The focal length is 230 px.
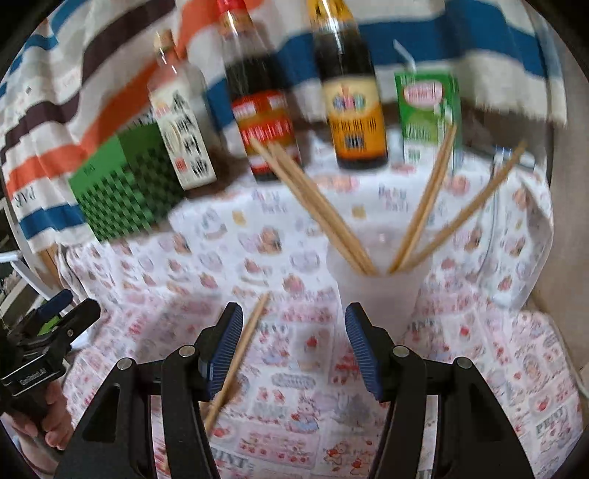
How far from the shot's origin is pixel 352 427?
0.15 metres

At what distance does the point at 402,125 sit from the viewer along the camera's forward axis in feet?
0.67

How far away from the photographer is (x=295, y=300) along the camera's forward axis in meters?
0.30

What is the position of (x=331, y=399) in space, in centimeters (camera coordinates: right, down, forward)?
(3.4, 14.0, 17.4)

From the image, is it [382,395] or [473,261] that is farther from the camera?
[473,261]

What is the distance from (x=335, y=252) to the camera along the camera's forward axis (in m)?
0.20

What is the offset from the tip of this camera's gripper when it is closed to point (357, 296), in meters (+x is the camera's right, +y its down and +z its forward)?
(0.049, 0.002, 0.045)

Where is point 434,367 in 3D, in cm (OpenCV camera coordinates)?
(5.3, 4.5, 6.5)

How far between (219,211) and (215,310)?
0.15m

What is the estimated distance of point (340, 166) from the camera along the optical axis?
0.778 ft

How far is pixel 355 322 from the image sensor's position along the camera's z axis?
9.7 centimetres

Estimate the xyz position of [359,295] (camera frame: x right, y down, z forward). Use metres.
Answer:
(0.051, 0.037, 0.170)

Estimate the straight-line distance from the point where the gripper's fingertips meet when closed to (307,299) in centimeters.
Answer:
16.9

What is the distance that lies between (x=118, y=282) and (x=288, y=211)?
1.304 feet

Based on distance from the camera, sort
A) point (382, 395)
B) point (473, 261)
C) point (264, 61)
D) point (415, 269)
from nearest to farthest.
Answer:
point (382, 395)
point (415, 269)
point (264, 61)
point (473, 261)

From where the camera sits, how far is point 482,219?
0.21 meters

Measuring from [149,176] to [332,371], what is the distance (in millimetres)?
310

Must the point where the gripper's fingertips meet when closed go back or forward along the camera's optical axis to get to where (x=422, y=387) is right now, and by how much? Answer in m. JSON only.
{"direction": "back", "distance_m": 0.076}

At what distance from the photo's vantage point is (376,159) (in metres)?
0.21

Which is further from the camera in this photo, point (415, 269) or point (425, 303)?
point (425, 303)

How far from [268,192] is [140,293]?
14.03 inches

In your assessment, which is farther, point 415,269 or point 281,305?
point 281,305

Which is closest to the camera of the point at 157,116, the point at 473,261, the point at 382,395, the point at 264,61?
the point at 382,395

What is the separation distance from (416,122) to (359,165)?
0.275 ft

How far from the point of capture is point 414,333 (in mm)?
209

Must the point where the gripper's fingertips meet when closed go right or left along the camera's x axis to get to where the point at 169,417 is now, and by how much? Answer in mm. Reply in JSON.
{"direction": "left", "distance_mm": 36}

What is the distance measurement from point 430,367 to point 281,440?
0.533ft
